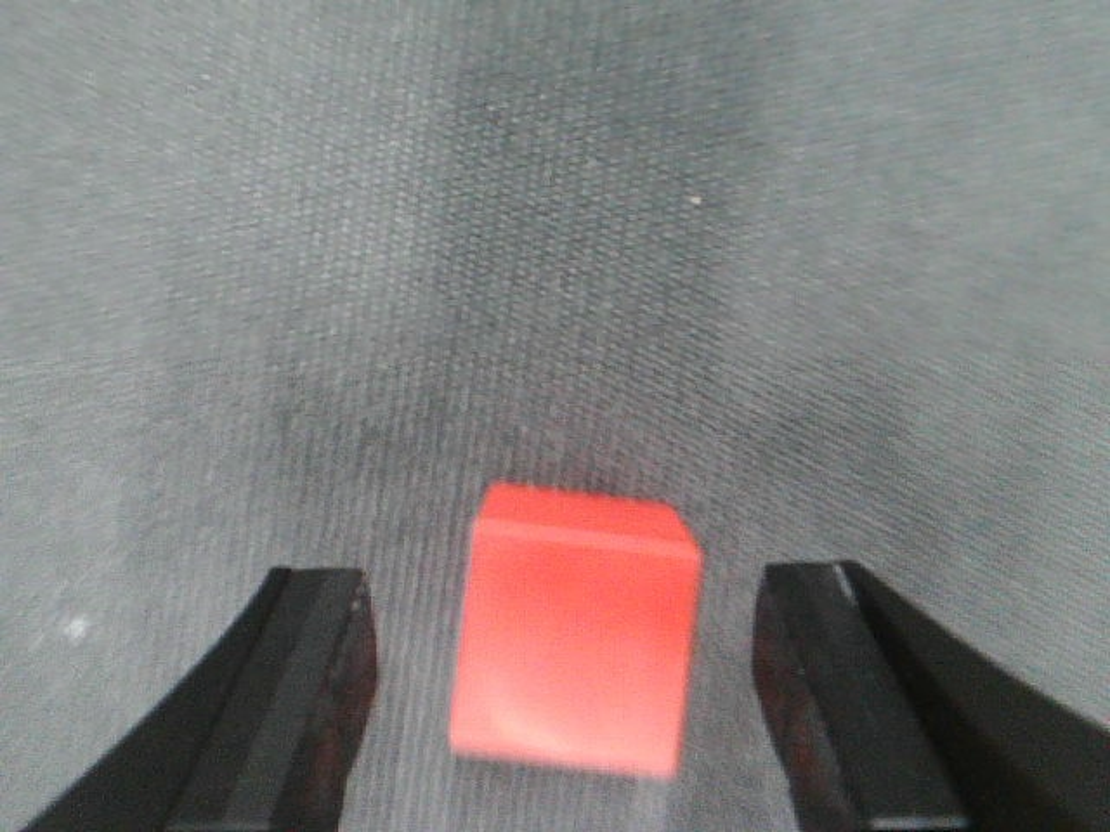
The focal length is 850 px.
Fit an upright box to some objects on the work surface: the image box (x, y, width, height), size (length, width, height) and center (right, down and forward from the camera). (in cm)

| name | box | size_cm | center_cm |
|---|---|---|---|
| red cube | [449, 484, 252, 294] | [3.6, 3.4, 3.8] | [0.3, 3.2, 14.6] |

